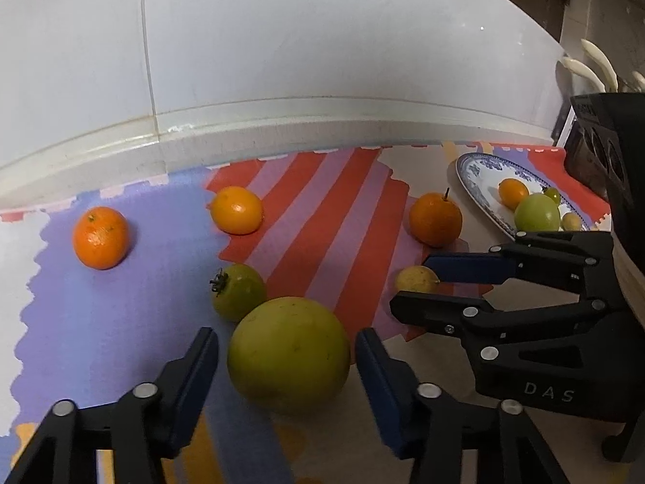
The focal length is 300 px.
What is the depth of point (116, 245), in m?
0.163
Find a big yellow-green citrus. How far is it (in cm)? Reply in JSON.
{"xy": [289, 355], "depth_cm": 9.5}
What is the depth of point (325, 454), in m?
0.107
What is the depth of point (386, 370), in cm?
8.5
